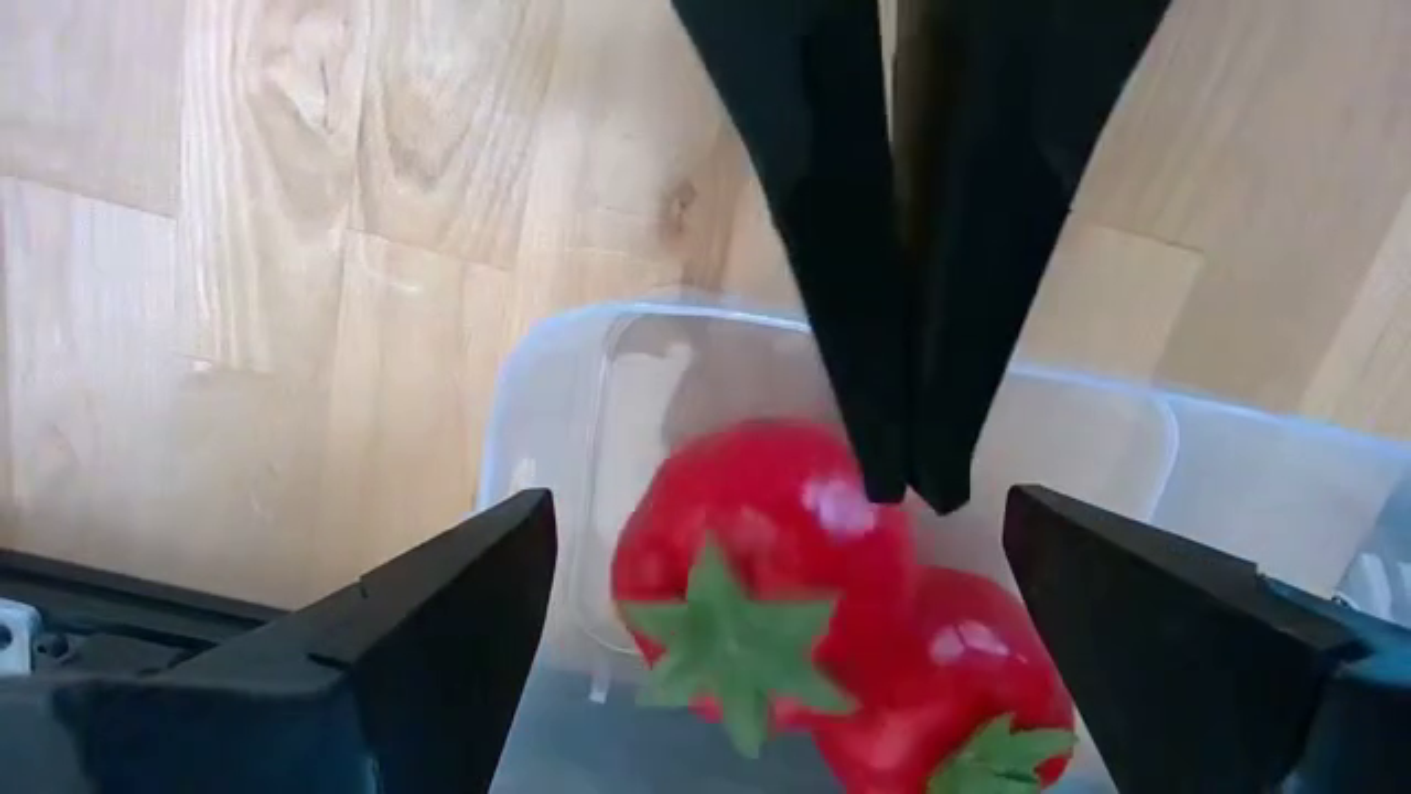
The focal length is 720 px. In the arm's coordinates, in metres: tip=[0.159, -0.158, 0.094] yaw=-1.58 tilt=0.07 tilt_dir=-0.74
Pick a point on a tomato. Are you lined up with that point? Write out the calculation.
Tomato: pixel (966, 649)
Spot straight below the gripper: (730, 366)
Gap right in the picture ≈ 0.047 m
Gap up in the picture ≈ -0.048 m
Picture right, in the arm's axes = (cos(yaw), sin(yaw)) = (cos(-1.58), sin(-1.58)) = (-0.009, -1.000)
Picture up, in the arm's axes = (-sin(yaw), cos(yaw)) = (1.000, -0.009)
Move = gap right · picture right + gap up · picture up = 0.047 · (-0.009, -1.000) + (-0.048) · (1.000, -0.009) = (-0.048, -0.047) m
New position = tip + move = (0.159, -0.158) + (-0.048, -0.047) = (0.111, -0.205) m
Length of the move = √((-0.048)² + (-0.047)²) = 0.067 m
Lined up (within 0.02 m)? 0.067 ≥ 0.02, so no
